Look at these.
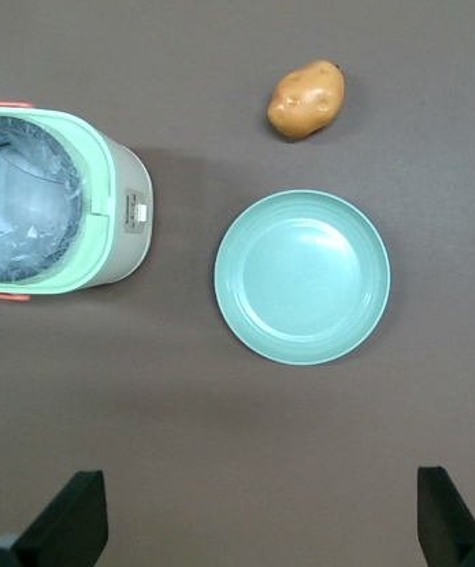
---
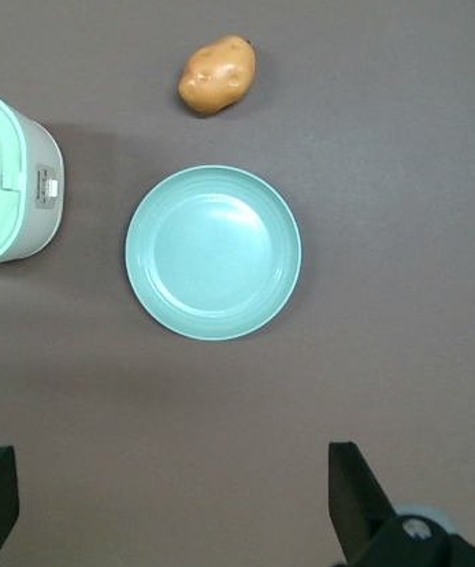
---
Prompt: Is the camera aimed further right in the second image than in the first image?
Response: yes

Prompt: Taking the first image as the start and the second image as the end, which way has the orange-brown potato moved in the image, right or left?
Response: left

